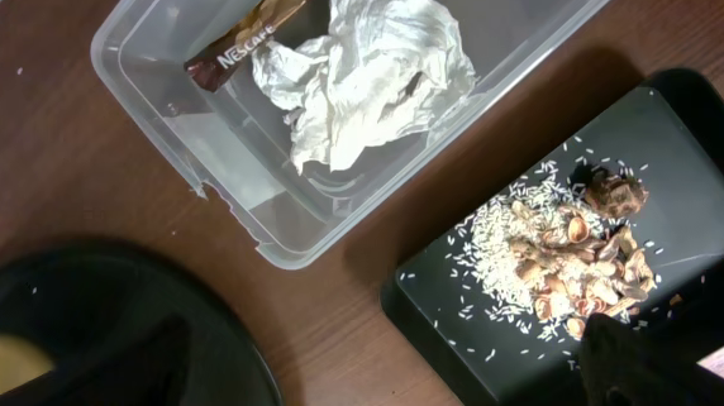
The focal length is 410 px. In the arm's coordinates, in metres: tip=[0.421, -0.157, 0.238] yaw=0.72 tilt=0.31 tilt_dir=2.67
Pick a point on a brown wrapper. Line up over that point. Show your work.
Brown wrapper: pixel (212, 67)
Spot straight below the gripper: (420, 184)
Gap right in the image ≈ -0.152 m
Gap up in the image ≈ 0.088 m
Image right, in the arm's axes = (cos(yaw), sin(yaw)) = (cos(0.72), sin(0.72)) = (0.752, 0.659)
Image up, in the arm's axes = (-sin(yaw), cos(yaw)) = (-0.659, 0.752)
Move = gap right × image right + gap up × image up = -0.152 × (0.752, 0.659) + 0.088 × (-0.659, 0.752) = (-0.172, -0.034) m
Goal = tip + move = (0.421, -0.157) + (-0.172, -0.034) = (0.249, -0.191) m
Distance to move = √((-0.172)² + (-0.034)²) = 0.175 m
Lined up before the move (within 0.02 m)? 0.175 ≥ 0.02, so no
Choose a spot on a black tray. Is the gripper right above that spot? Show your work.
Black tray: pixel (711, 219)
Spot straight below the gripper: (420, 184)
Gap right in the image ≈ 0.221 m
Gap up in the image ≈ -0.021 m
Image right, in the arm's axes = (cos(yaw), sin(yaw)) = (cos(0.72), sin(0.72)) = (0.752, 0.659)
Image up, in the arm's axes = (-sin(yaw), cos(yaw)) = (-0.659, 0.752)
Move = gap right × image right + gap up × image up = 0.221 × (0.752, 0.659) + (-0.021) × (-0.659, 0.752) = (0.180, 0.130) m
Goal = tip + move = (0.421, -0.157) + (0.180, 0.130) = (0.601, -0.027) m
Distance to move = √(0.180² + 0.130²) = 0.222 m
Lined up (within 0.02 m)? 0.222 ≥ 0.02, so no
